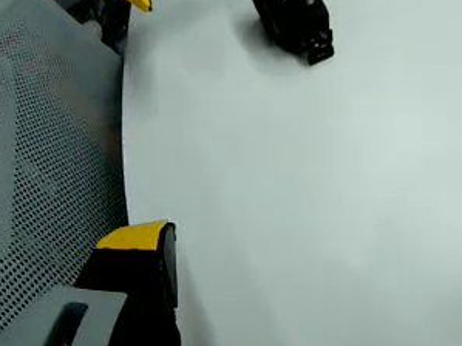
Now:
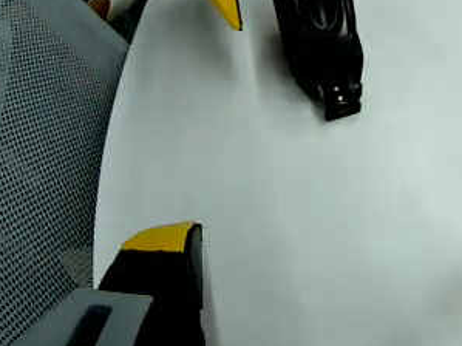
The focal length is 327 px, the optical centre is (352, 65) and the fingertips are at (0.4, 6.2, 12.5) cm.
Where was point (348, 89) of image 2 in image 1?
[321, 38]
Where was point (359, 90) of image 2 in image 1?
[330, 36]
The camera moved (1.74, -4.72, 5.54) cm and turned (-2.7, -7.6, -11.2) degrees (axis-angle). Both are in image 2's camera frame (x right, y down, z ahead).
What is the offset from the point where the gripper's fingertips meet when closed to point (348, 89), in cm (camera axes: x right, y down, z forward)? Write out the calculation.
Match in image 1: (321, 38)
Lens distortion: small
Without the rotation = (321, 38) rotated by (2.7, 7.6, 11.2) degrees = (372, 21)
Disparity in y = 21 - 89 = -68 px
Pixels from centre = 21 - 65 = -44 px
Depth = (focal length · move down - pixels from centre · move ahead) / disparity = (327 · (-4.72) - (-44) · 5.54) / (-68) = (-1543.44 - (-243.76)) / (-68) = -1299.68 / (-68) = 19.1 cm
Right of the camera = (x - centre x) · depth / focal length = (348 - 352) · 19.1 / 327 = -0.2 cm
Down from the camera = (y - centre y) · depth / focal length = (89 - 65) · 19.1 / 327 = 1.4 cm
From the fingertips = (right, down, depth) - fingertips = (-0.2, 1.4, 19.1) - (0.4, 6.2, 12.5) = (-0.6, -4.8, 6.6) cm
If I closed now, would that point be between the fingertips? no
